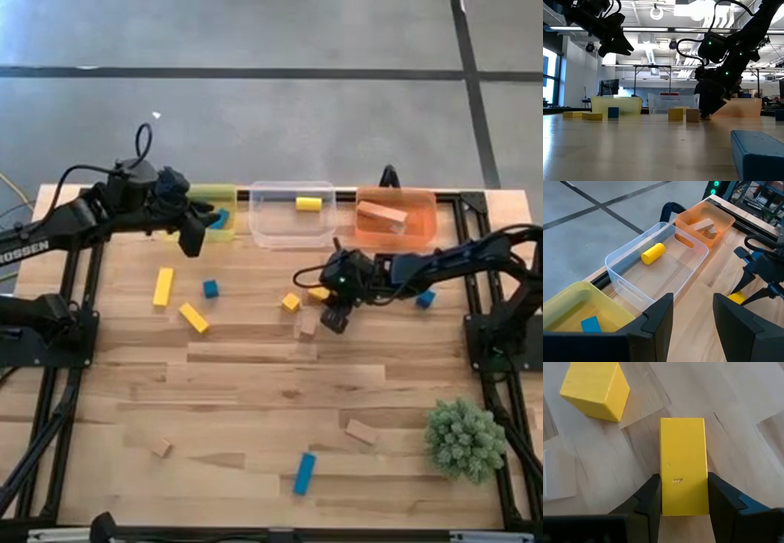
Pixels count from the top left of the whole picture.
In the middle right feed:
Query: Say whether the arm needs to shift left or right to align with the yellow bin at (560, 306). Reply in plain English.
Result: Left, that's it.
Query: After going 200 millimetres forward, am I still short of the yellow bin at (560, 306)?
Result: No
